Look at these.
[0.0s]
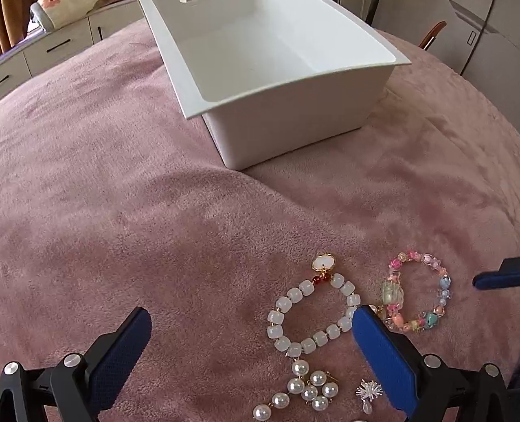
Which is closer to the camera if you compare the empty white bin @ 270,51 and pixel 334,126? pixel 334,126
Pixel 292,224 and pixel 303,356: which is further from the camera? pixel 292,224
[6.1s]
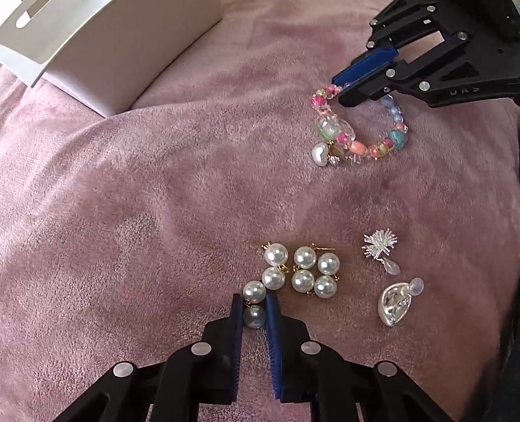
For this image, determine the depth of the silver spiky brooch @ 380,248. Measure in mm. 126
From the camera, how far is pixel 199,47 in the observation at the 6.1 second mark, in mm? 187
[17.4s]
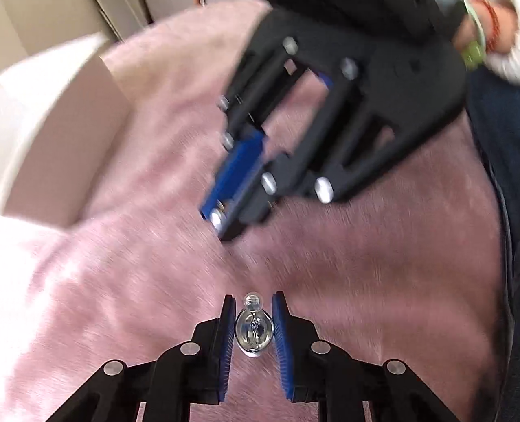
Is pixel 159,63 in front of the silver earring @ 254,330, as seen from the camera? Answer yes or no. no
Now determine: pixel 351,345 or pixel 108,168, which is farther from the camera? pixel 108,168
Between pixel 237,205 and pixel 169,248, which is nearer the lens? pixel 237,205
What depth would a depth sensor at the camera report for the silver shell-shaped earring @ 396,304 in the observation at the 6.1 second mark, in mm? 111
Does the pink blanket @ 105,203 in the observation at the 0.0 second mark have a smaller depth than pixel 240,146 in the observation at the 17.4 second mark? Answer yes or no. no
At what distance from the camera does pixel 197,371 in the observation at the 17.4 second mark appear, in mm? 63
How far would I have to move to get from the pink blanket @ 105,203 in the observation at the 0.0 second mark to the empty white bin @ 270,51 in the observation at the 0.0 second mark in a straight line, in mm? 274
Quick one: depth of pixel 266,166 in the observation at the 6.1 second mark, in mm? 143
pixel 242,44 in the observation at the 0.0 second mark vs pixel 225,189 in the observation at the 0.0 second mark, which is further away pixel 242,44 in the observation at the 0.0 second mark
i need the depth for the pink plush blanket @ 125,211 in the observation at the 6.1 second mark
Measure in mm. 128
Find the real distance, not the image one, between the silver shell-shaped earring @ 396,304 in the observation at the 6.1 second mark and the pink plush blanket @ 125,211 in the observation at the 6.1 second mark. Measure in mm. 157
